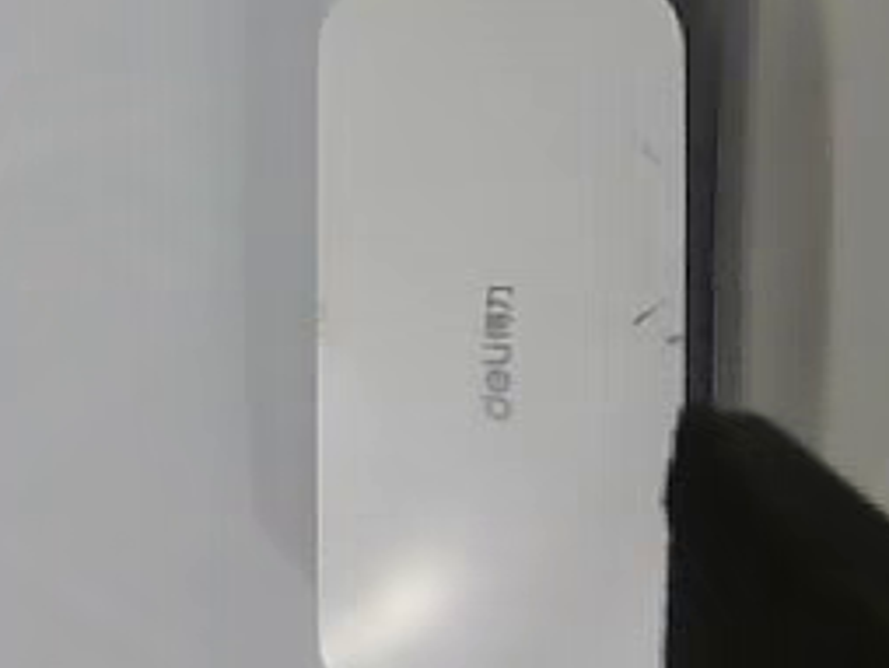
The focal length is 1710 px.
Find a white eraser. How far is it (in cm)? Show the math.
Position in the image: (502, 103)
Opposite edges: (320, 347), (680, 347)
Size in the image = 680 - 320 = 360 px
True size ~ 6.0 cm
Distance = focal length * true size / size in the image = 1710 * 6.0 / 360 = 28.5 cm
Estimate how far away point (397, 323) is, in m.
0.290
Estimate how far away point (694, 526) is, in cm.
11.2
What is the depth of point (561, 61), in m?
0.286
